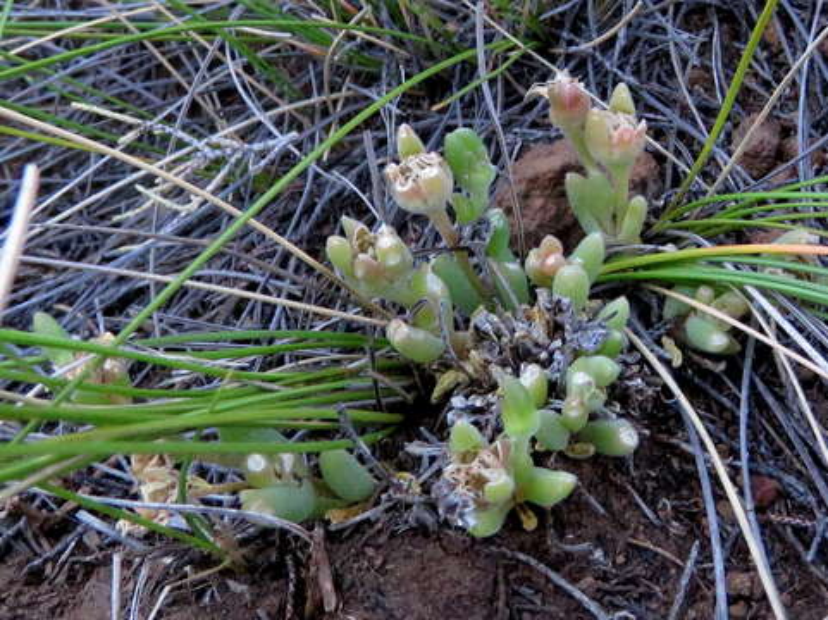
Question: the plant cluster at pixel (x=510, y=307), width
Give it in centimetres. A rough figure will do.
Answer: Best guess: 4 cm.

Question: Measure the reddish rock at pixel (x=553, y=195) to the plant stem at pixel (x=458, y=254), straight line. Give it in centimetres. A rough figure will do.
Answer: Best guess: 3 cm.

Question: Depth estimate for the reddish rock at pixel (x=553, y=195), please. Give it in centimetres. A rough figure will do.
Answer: The reddish rock at pixel (x=553, y=195) sits about 24 cm away.

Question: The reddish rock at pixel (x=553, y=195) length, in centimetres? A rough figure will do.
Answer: I make the reddish rock at pixel (x=553, y=195) about 3 cm.

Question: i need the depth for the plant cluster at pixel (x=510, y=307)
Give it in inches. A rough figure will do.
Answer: About 9 in.

